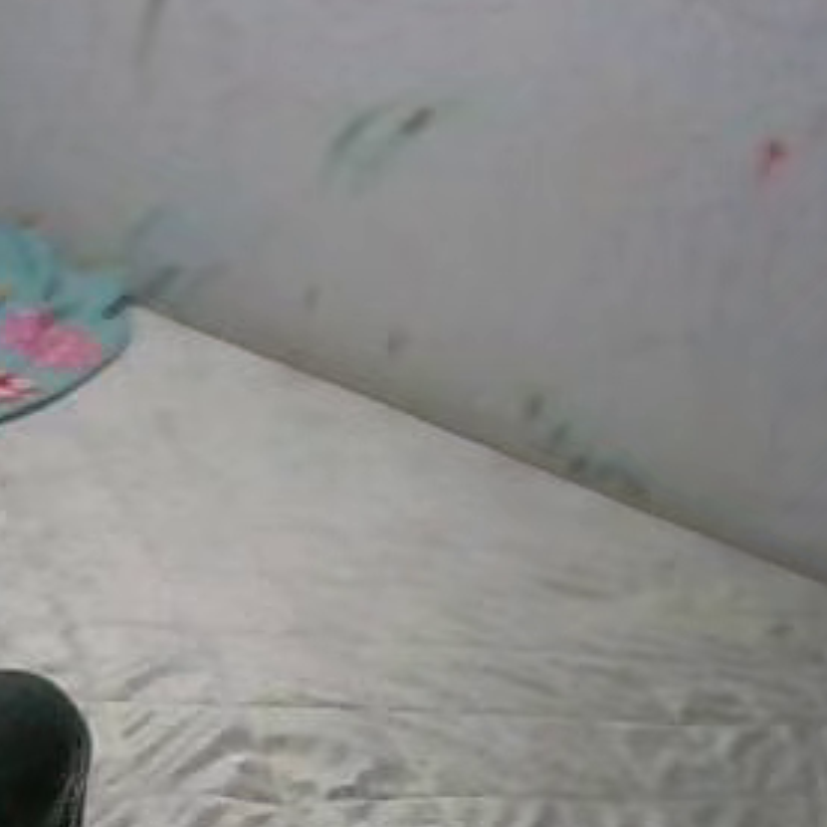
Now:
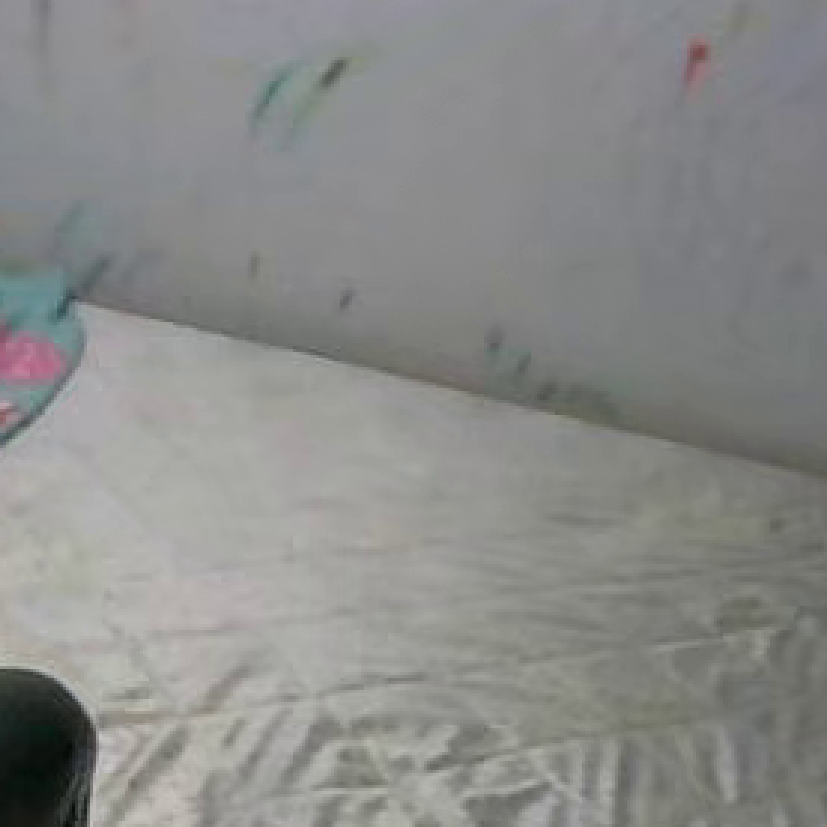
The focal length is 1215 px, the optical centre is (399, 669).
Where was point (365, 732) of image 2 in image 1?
[276, 749]
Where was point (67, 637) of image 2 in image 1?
[6, 604]
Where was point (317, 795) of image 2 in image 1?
[202, 799]
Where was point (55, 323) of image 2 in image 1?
[103, 320]
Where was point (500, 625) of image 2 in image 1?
[453, 673]
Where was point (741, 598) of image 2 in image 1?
[719, 693]
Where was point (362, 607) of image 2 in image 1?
[316, 631]
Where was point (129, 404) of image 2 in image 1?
[151, 405]
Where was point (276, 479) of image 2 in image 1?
[273, 498]
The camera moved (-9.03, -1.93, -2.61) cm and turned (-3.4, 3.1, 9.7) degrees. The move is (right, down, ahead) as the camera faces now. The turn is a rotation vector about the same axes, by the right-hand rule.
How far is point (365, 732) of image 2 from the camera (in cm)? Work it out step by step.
Same point in image 1: (276, 749)
Lens distortion: small
Without the rotation = (276, 749) rotated by (3.4, -3.1, -9.7) degrees = (219, 703)
Shift in x = 219 - 365 = -146 px
Pixels from centre = 219 - 399 = -180 px
Depth = (focal length · move right - pixels from centre · move ahead) / shift = (1215 · (-9.03) - (-180) · (-2.61)) / (-146) = (-10971.45 - 469.8) / (-146) = -11441.25 / (-146) = 78.4 cm
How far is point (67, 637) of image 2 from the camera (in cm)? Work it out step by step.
Same point in image 1: (6, 604)
Lens distortion: small
Without the rotation = (6, 604) rotated by (3.4, -3.1, -9.7) degrees = (-81, 604)
Shift in x = -81 - 67 = -148 px
Pixels from centre = -81 - 399 = -480 px
Depth = (focal length · move right - pixels from centre · move ahead) / shift = (1215 · (-9.03) - (-480) · (-2.61)) / (-148) = (-10971.45 - 1252.8) / (-148) = -12224.25 / (-148) = 82.6 cm
